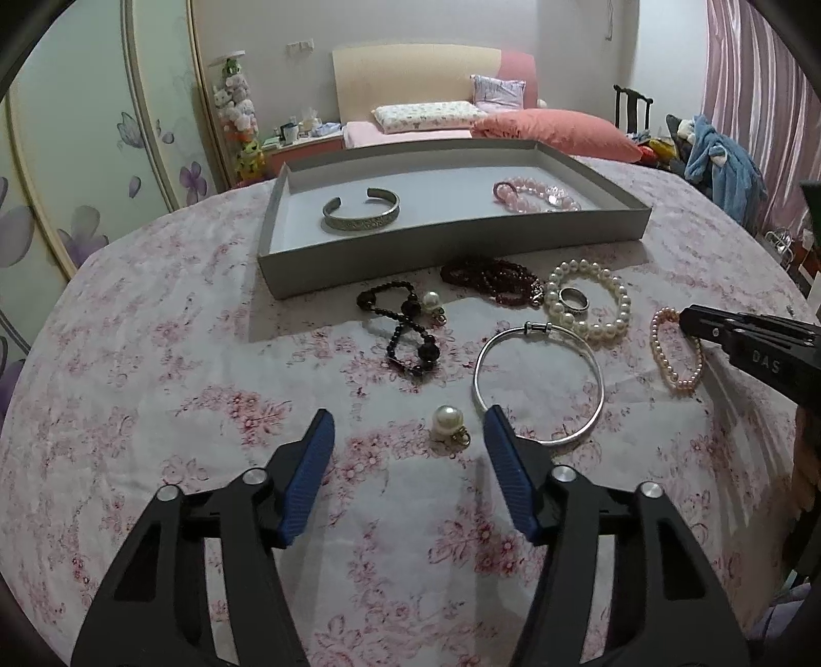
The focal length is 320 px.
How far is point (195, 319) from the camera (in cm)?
18.7
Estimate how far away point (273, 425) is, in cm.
13.5
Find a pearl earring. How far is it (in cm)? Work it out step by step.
Location: (449, 420)
Edge pixels: (447, 439), (458, 409)
Span in pixels = sqrt((458 - 447)^2 + (439 - 409)^2) = 32 px
Physical span: about 1.4 cm
Distance from the camera = focal length * physical span / span in pixels = 320 * 1.4 / 32 = 14.0 cm
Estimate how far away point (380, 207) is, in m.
0.269
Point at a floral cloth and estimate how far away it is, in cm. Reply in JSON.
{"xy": [167, 369], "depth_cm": 15.9}
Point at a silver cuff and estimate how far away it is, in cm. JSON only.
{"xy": [377, 221], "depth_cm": 24.1}
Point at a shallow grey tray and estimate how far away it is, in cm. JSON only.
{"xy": [303, 255], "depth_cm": 17.4}
